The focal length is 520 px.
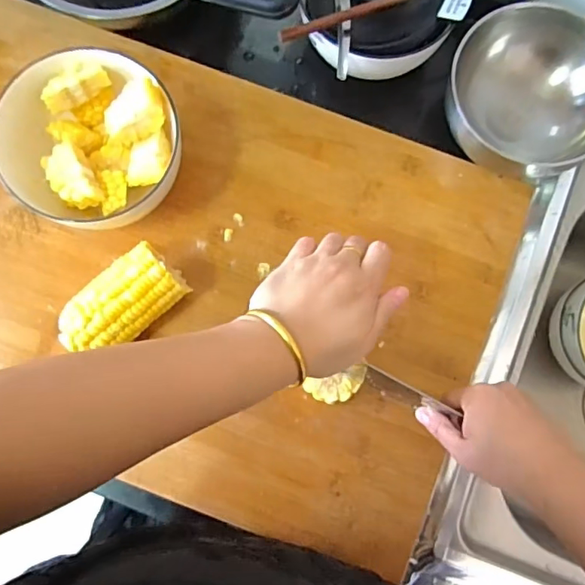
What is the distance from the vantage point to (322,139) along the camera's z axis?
501 millimetres

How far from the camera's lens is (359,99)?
59.7cm

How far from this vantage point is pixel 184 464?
446 mm

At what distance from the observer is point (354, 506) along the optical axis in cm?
43.9

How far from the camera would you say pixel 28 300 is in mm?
475

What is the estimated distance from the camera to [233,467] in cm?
44.7

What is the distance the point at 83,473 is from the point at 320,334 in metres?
0.156

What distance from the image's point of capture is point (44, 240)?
1.601 ft

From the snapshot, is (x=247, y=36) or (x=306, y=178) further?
(x=247, y=36)

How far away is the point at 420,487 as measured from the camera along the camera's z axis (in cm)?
44.2

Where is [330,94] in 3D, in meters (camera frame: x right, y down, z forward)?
(0.043, -0.224, 0.595)

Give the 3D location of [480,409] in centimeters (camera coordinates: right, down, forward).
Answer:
(13.1, 8.2, 35.5)

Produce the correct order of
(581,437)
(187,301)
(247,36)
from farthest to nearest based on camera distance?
(581,437)
(247,36)
(187,301)

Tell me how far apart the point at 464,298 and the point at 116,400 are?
1.072 ft

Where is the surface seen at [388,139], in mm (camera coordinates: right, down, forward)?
(92, -146, 501)

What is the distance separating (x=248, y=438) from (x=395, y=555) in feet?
0.521

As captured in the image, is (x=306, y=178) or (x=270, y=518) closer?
(x=270, y=518)

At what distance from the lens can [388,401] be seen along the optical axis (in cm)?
45.3

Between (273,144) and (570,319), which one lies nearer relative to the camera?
(273,144)

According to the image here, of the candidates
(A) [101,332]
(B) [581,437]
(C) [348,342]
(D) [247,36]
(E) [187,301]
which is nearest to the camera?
(C) [348,342]

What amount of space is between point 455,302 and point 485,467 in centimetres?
16.5

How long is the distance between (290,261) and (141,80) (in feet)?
0.649

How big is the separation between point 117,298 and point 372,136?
280mm
